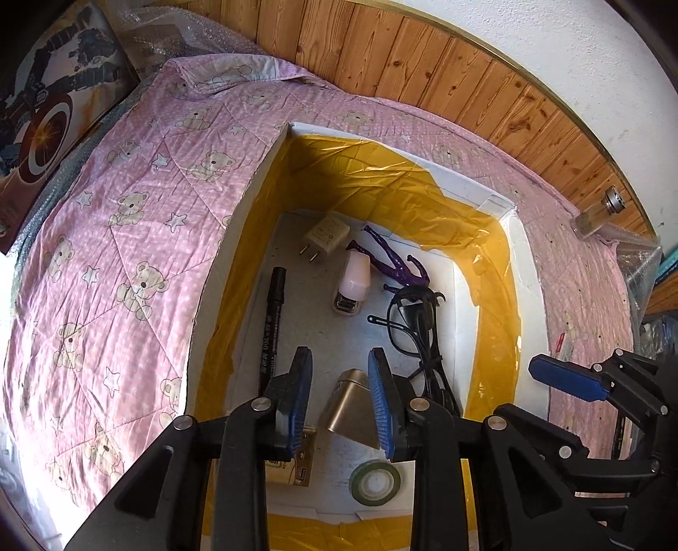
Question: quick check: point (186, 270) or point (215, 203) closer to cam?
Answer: Point (186, 270).

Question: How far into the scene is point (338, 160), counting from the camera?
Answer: 204 mm.

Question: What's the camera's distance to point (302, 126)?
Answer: 175 mm.

